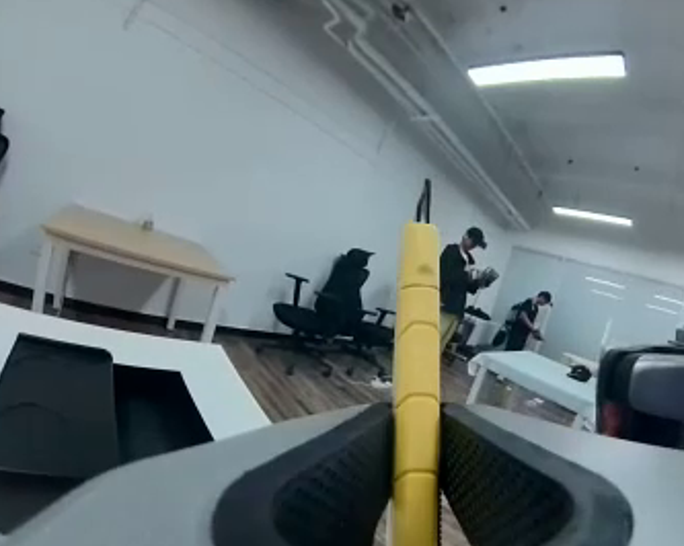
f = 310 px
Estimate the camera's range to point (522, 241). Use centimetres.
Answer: 482.6 cm.
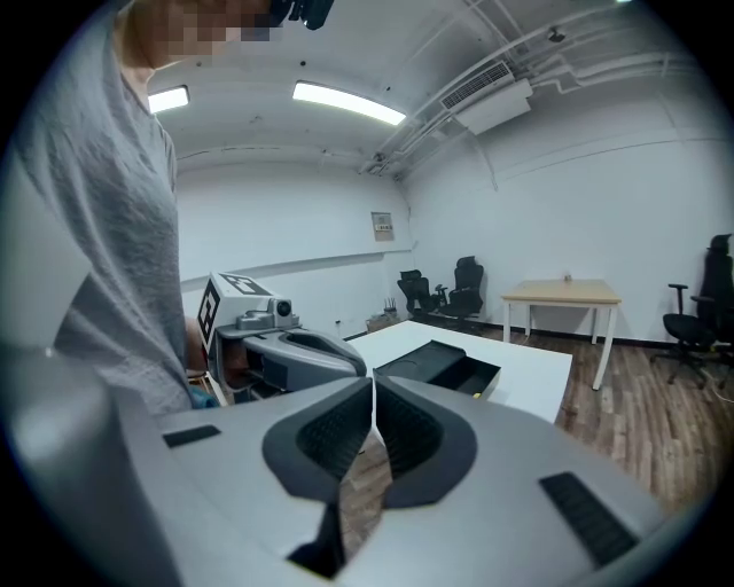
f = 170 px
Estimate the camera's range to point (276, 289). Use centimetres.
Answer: 217.4 cm.
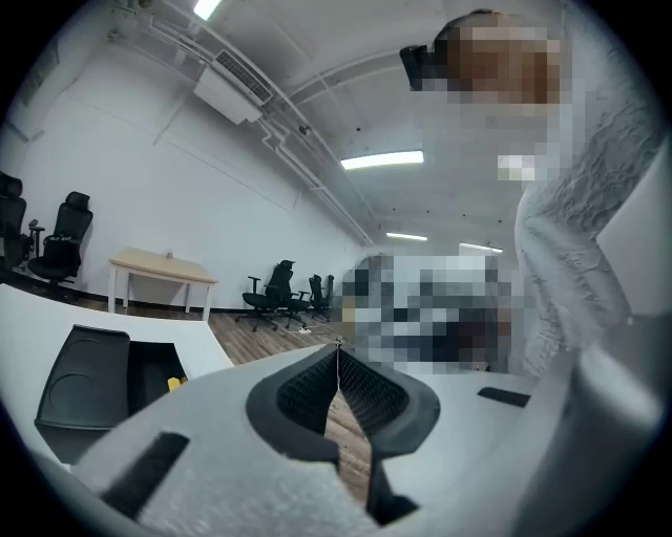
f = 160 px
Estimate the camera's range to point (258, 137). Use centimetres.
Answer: 201.0 cm.
